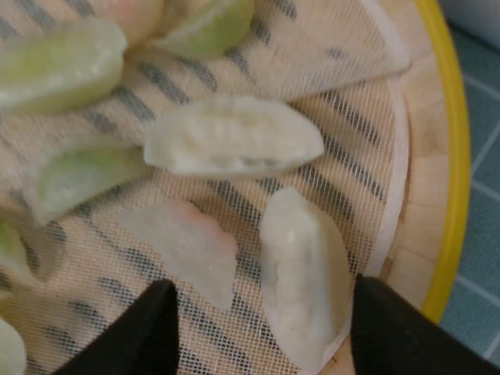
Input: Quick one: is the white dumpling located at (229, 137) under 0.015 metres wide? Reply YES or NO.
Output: NO
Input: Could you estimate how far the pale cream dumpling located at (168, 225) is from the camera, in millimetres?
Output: 183 millimetres
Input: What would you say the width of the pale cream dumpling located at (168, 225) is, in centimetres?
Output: 2.6 centimetres
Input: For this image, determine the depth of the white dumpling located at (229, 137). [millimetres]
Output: 177 millimetres
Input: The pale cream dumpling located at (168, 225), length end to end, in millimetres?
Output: 44 millimetres
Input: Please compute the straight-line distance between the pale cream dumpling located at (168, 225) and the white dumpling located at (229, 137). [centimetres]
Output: 3.9 centimetres
